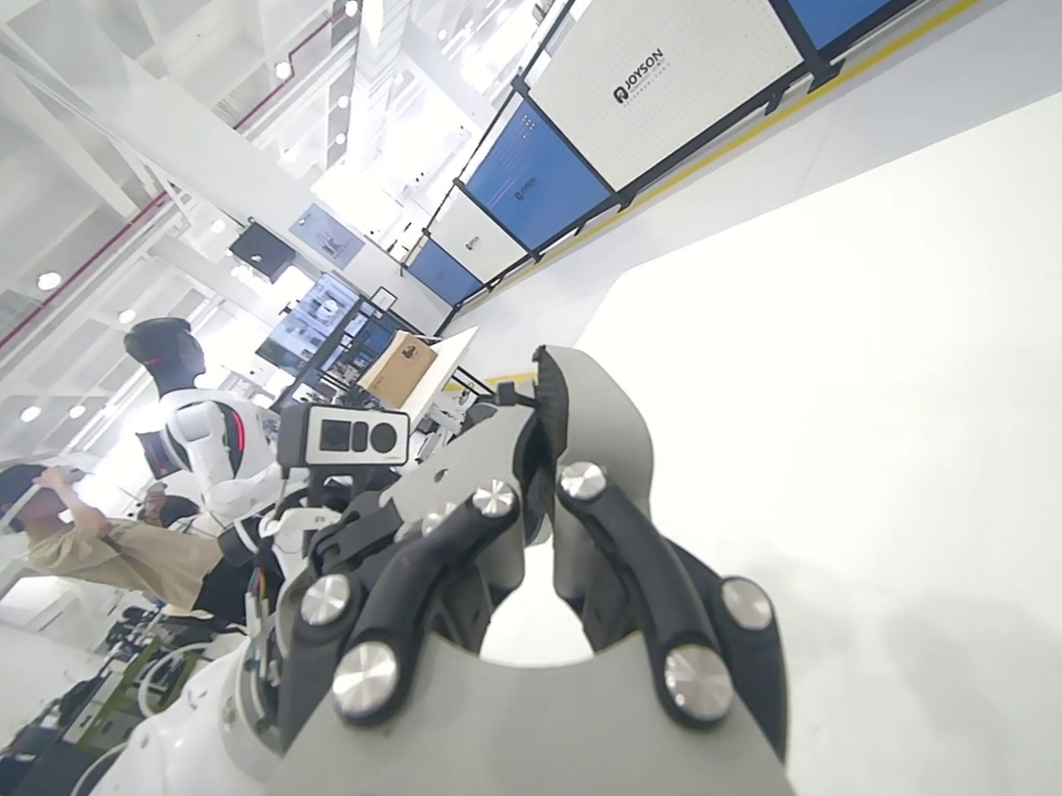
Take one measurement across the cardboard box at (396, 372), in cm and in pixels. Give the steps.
True size ≈ 30.3 cm
Endpoints: (377, 397), (422, 341)
Size in pixels = √((422 − 377)² + (397 − 341)²) = 72 px
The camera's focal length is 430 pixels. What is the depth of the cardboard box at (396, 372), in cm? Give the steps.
Depth = focal length × true size ÷ size in pixels = 430 × 30.3 ÷ 72 = 181.0 cm
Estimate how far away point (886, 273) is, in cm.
31.7
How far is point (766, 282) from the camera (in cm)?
41.4
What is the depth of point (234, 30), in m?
3.70
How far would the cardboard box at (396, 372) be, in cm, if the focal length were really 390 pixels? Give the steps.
Depth = focal length × true size ÷ size in pixels = 390 × 30.3 ÷ 72 = 164.1 cm
